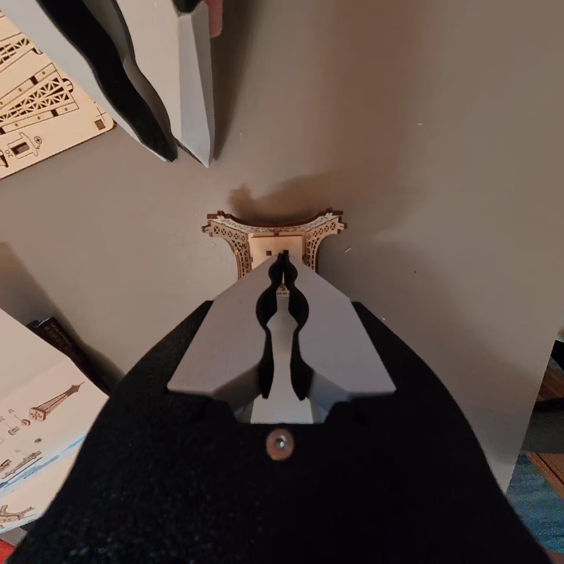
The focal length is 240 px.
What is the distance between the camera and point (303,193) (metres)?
0.148 m from the camera.
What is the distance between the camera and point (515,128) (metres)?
0.131 m from the camera.
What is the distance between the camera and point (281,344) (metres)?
0.200 m from the camera.
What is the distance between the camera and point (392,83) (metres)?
0.123 m from the camera.
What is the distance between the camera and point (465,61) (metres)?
0.119 m from the camera.
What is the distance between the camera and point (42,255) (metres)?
0.166 m from the camera.
